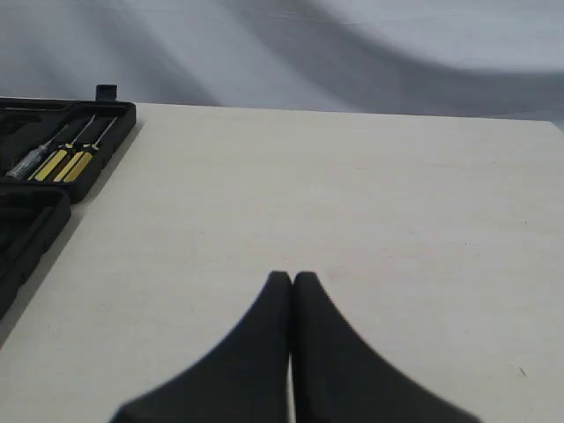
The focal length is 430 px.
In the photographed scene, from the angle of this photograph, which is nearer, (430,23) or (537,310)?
(537,310)

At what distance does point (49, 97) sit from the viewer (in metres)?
0.96

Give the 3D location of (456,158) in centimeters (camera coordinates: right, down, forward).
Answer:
(22.5, -4.5, 55.9)

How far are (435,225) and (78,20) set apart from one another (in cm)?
80.0

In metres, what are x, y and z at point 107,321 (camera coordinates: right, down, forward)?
(-0.129, 0.095, 0.327)

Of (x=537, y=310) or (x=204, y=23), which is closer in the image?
(x=537, y=310)

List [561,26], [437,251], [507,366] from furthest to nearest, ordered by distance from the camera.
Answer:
[561,26] → [437,251] → [507,366]

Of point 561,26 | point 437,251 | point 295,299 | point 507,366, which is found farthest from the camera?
point 561,26

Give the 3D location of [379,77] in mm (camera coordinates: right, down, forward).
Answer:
(202, -240, 896)

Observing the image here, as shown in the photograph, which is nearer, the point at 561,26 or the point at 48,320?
the point at 48,320

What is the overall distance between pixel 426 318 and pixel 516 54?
0.71 metres

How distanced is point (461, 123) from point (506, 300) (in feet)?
1.19

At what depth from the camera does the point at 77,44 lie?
0.90 meters

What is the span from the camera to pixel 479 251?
405 millimetres

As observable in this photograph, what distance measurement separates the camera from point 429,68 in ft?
2.88

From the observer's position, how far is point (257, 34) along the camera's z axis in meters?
0.87

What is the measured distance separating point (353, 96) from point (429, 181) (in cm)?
46.1

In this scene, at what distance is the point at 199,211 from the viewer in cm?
44.7

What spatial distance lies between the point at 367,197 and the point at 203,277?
204 millimetres

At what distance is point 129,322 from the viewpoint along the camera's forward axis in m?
0.33

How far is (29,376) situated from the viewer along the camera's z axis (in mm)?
286

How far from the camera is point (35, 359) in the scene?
0.30 metres

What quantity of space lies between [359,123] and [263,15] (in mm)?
355
